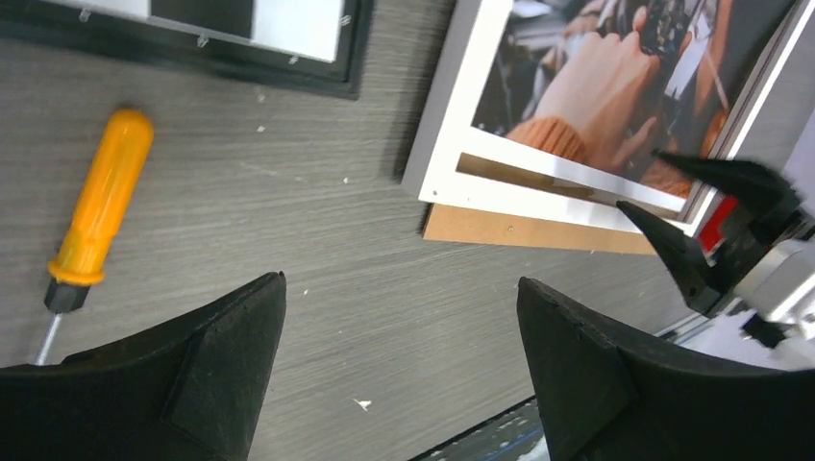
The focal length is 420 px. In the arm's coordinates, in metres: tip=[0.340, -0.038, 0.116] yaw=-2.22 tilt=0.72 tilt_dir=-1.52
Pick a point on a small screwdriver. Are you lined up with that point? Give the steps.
Small screwdriver: pixel (75, 268)
Going straight down, the gripper lands at: (297, 199)
Gap right in the image ≈ -0.100 m
Gap up in the image ≈ -0.003 m
Image right, in the arm's axes = (cos(yaw), sin(yaw)) = (cos(-2.22), sin(-2.22)) = (-0.605, -0.797)
Image up, in the arm's axes = (-sin(yaw), cos(yaw)) = (0.797, -0.605)
Move = gap right × image right + gap up × image up = -0.100 × (-0.605, -0.797) + (-0.003) × (0.797, -0.605) = (0.058, 0.082) m
New position = tip + move = (0.340, -0.038) + (0.058, 0.082) = (0.398, 0.044) m
Length of the move = √(0.058² + 0.082²) = 0.100 m
Lined up (within 0.02 m)? 0.100 ≥ 0.02, so no
